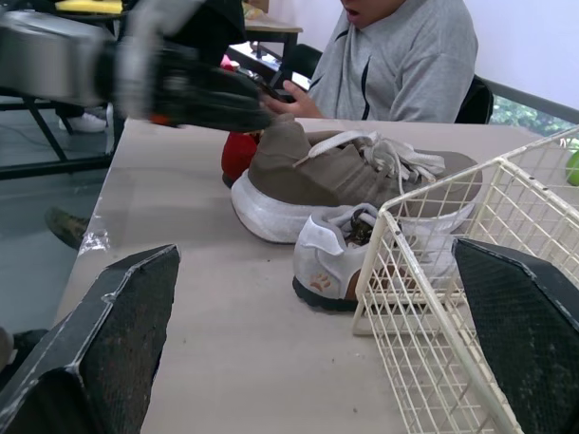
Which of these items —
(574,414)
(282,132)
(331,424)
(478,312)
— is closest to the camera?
(574,414)

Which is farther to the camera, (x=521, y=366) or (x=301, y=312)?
(x=301, y=312)

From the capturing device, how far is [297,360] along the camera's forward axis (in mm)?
236

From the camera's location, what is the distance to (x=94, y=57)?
264 mm

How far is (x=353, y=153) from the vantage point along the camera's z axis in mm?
314

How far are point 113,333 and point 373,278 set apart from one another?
196 millimetres

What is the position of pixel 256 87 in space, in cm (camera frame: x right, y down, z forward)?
(-2.6, -10.0, 28.7)

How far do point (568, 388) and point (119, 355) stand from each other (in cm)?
7.8

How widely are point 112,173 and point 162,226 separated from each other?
121 mm

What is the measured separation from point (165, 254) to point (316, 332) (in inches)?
7.27

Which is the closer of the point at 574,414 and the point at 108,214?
the point at 574,414

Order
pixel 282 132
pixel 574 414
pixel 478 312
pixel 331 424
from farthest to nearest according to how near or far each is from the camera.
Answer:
pixel 282 132, pixel 331 424, pixel 478 312, pixel 574 414

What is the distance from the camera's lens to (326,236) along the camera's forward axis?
0.26m

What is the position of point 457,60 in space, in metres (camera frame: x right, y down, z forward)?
(0.333, -0.310, 0.734)

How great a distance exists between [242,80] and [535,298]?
0.837ft

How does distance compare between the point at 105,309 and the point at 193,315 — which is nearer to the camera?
the point at 105,309

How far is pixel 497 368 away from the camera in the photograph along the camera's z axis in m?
0.08

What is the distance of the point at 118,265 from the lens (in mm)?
79

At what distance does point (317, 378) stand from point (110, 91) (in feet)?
0.82

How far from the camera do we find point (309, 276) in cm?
26.6

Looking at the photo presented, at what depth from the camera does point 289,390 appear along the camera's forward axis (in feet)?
0.72

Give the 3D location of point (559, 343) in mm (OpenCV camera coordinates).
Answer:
(46, 21, 63)

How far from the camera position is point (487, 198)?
8.89 inches
